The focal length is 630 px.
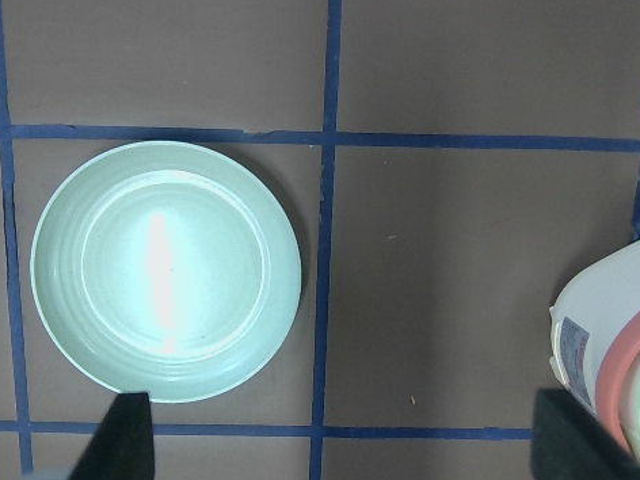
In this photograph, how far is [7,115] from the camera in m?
0.46

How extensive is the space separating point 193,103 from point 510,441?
0.37 meters

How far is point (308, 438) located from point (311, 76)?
0.29 metres

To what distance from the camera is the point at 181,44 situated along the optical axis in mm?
463

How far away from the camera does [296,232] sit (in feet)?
1.59

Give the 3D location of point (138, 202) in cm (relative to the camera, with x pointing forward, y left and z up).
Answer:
(47.1, 13.7, 2.8)

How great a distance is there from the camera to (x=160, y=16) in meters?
0.46

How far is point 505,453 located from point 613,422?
16.2 centimetres

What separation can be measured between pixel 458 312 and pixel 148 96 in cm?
29.2

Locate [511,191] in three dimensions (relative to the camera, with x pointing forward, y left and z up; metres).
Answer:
(0.492, -0.148, 0.037)

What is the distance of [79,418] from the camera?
494mm

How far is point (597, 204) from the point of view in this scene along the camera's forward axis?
0.50 m

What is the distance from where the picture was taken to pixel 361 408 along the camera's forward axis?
0.51m

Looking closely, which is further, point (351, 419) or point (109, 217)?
point (351, 419)

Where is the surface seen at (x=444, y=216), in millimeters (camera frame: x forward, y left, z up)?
(491, -96, 18)

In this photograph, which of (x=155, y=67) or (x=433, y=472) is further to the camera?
(x=433, y=472)

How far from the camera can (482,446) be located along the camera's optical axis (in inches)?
20.30

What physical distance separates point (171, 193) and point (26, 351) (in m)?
0.17

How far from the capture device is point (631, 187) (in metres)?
0.50

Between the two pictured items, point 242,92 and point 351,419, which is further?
point 351,419

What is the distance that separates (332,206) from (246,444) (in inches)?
8.04
